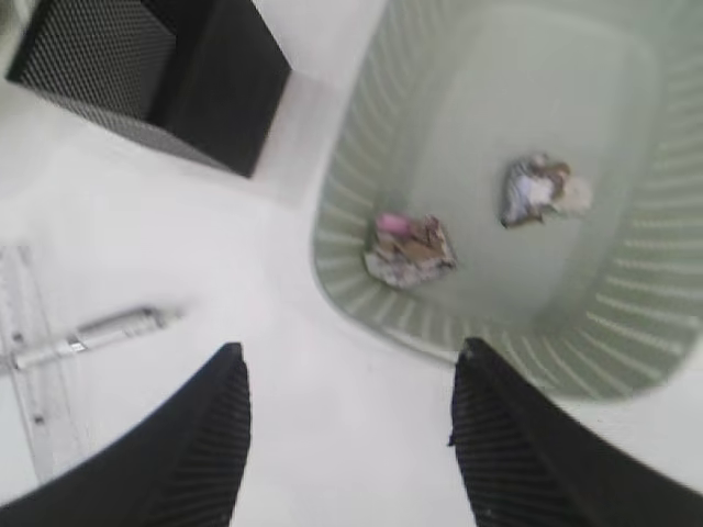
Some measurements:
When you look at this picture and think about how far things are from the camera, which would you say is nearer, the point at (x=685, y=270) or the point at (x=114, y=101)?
point at (x=685, y=270)
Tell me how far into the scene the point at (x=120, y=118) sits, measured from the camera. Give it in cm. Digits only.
22.1
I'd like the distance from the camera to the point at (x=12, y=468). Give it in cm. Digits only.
30.5
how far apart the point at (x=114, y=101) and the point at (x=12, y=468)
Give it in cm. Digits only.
21.3
